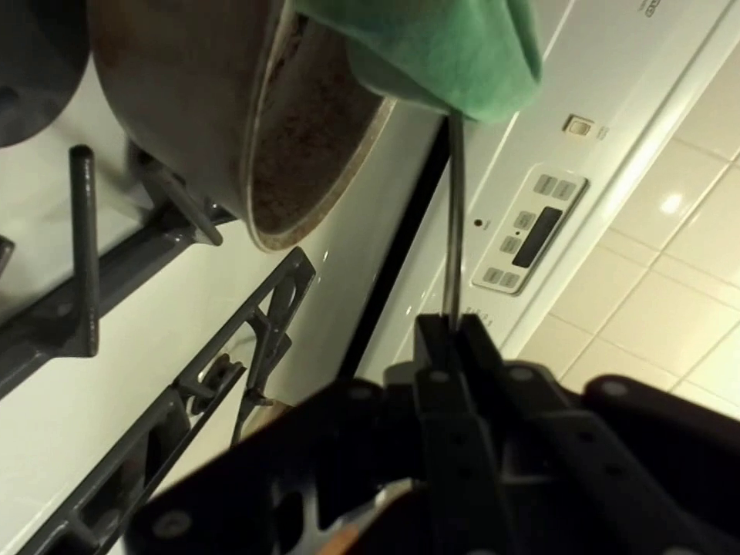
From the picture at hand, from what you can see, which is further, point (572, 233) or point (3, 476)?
point (572, 233)

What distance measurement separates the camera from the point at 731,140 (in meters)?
0.55

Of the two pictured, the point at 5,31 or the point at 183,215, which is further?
the point at 183,215

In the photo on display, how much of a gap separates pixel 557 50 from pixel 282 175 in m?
0.30

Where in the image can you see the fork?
(455, 223)

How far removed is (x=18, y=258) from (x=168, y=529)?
0.581ft

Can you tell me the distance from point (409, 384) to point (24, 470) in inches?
9.35

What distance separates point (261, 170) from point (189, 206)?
0.192ft

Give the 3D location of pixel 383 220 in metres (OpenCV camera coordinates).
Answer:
(0.014, -0.060, 0.602)

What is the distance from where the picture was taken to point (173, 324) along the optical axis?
0.36m

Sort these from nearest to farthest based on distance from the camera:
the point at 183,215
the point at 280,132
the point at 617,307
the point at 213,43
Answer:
the point at 213,43
the point at 280,132
the point at 183,215
the point at 617,307

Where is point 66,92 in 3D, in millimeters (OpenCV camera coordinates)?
(-96, -58, 176)

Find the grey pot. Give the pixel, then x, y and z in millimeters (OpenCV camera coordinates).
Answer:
(184, 101), at (-48, -46, 145)

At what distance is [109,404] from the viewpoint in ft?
1.08

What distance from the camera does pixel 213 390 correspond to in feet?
1.53

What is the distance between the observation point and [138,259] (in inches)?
10.92

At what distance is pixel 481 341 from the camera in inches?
5.88

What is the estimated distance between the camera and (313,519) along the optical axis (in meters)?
0.10

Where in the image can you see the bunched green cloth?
(462, 54)

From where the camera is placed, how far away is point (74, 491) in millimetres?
339
